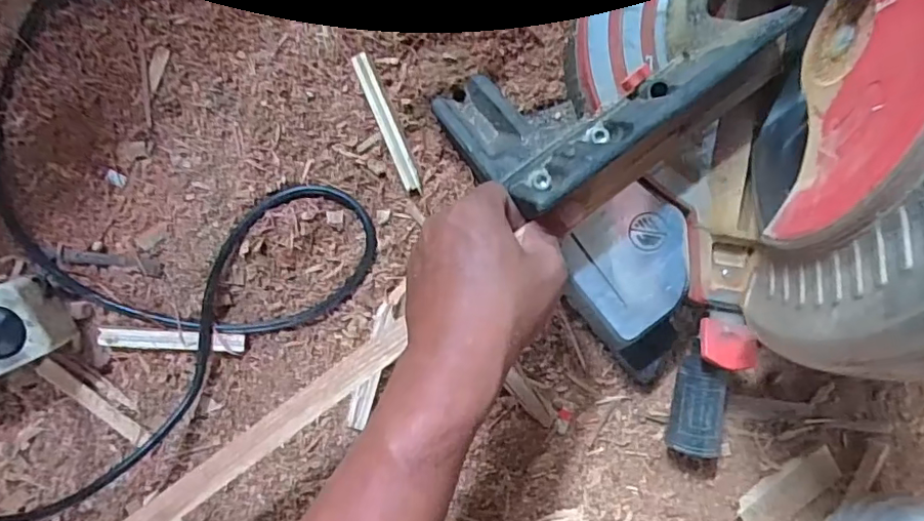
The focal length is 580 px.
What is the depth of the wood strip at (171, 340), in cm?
44.4
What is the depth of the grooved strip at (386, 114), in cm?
43.8
